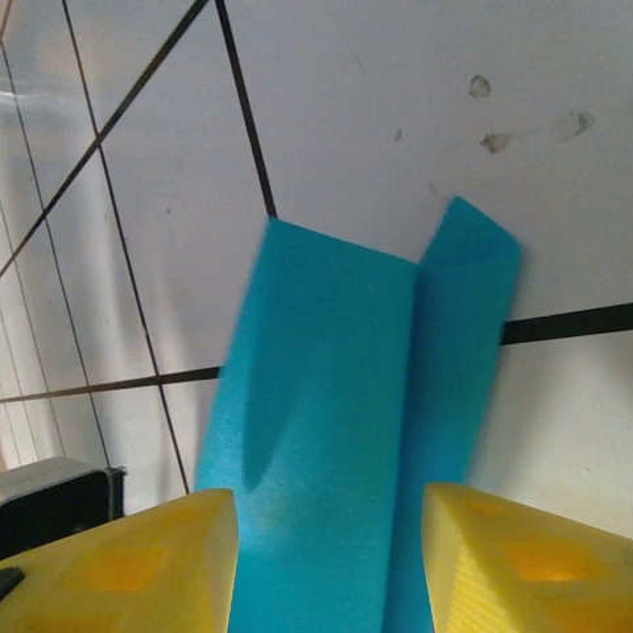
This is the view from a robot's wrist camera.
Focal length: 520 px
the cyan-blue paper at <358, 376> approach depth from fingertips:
19mm.
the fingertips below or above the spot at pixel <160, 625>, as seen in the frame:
Above.
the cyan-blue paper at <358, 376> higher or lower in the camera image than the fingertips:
Higher.
